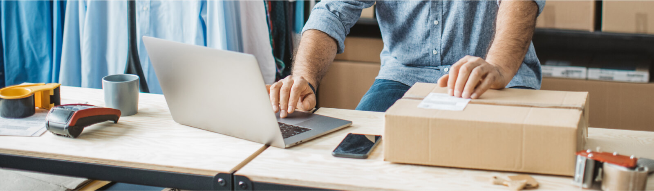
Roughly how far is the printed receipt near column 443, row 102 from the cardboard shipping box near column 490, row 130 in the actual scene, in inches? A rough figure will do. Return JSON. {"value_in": 6}
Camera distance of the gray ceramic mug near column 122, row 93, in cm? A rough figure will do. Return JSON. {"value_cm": 166}
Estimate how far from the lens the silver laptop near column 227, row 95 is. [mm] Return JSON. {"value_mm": 1405}
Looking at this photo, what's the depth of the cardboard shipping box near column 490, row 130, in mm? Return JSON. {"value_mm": 1255}
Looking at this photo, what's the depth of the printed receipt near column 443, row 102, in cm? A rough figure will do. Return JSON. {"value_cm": 139}
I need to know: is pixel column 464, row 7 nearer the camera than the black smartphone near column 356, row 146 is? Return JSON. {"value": false}
